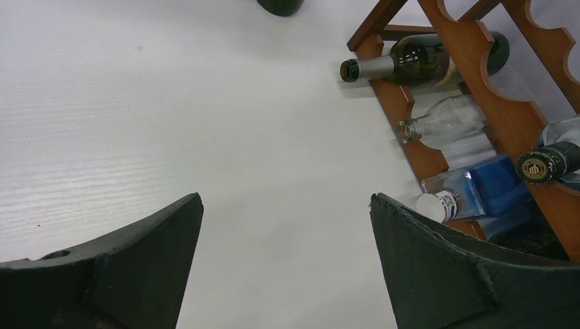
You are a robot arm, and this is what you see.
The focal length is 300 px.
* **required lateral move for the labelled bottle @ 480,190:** Right
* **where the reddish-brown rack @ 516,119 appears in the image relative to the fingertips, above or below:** Above
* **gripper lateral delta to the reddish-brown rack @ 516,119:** Right by 22 centimeters
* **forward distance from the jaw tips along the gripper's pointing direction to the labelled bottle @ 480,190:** 9 centimeters
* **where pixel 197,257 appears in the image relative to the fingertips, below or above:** Below
